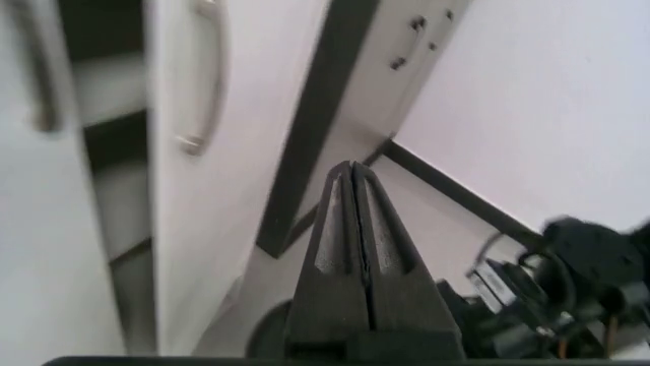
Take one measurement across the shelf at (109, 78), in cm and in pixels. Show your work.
Actual size ≈ 4.1 cm
Edge pixels: (106, 58), (117, 117)
Size in pixels = √((117 - 106)² + (117 - 58)²) = 60 px
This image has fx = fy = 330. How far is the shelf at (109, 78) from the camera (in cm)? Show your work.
Depth = focal length × actual size / size in pixels = 330 × 4.1 / 60 = 22.5 cm
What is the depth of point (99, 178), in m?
0.251
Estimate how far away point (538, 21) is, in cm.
92.8
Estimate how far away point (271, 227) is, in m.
0.897
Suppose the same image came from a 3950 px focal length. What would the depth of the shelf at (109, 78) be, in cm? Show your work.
Depth = focal length × actual size / size in pixels = 3950 × 4.1 / 60 = 269.9 cm
